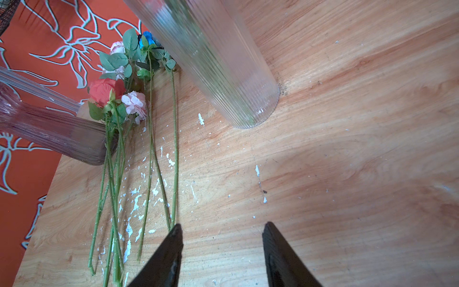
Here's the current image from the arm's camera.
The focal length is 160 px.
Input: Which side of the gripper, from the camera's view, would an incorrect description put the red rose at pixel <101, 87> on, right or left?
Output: Right.
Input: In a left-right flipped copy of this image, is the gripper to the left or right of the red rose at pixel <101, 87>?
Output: Left.
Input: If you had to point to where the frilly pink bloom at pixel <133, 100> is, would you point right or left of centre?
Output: Left.
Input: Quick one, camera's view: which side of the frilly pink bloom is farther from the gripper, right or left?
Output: Left.
